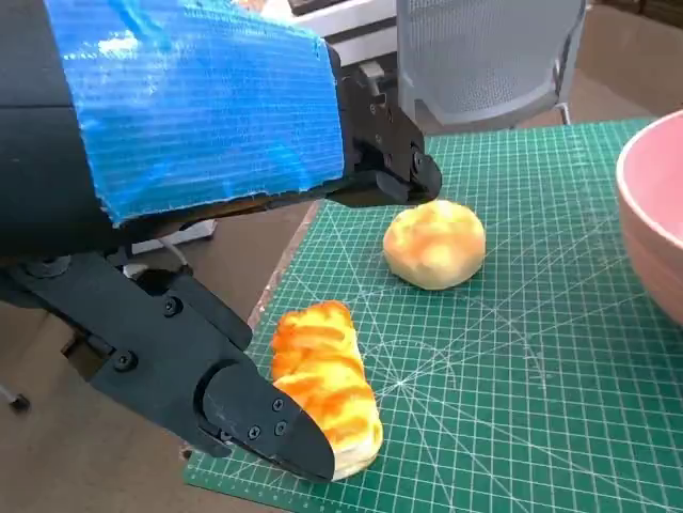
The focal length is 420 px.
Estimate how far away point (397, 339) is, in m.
0.298
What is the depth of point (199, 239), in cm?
173.1
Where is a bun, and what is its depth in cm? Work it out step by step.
Position in the image: (434, 244)
Opposite edges: (387, 262), (485, 229)
Apparent size = √((485 − 387)² + (262 − 229)²) = 103 px
Physical size ≈ 7.8 cm
Depth = focal length × physical size ÷ apparent size = 420 × 7.8 ÷ 103 = 31.8 cm
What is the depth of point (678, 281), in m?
0.197
